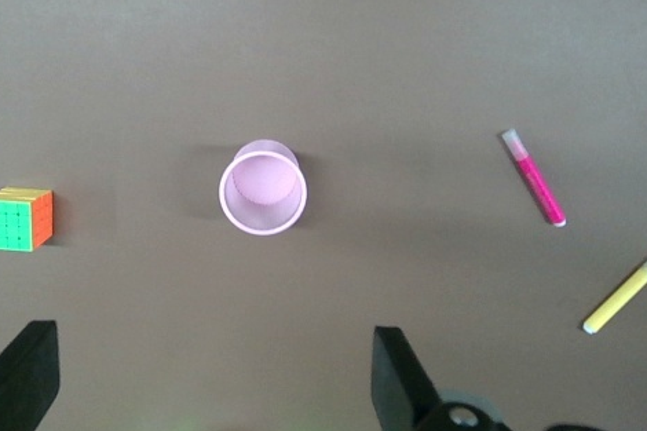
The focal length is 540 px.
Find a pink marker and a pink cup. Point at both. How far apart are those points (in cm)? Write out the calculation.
Pink marker: pixel (525, 161), depth ≈ 61.3 cm
Pink cup: pixel (262, 192), depth ≈ 63.8 cm
Offset across the image ≈ 30.6 cm
Depth offset = 63.8 − 61.3 = 2.5 cm
Straight-line distance = √(offset across the image² + depth offset²) = √(30.6² + 2.5²) = 30.7 cm
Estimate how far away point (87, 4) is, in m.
0.625
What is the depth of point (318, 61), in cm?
61.9
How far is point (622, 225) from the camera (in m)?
0.628
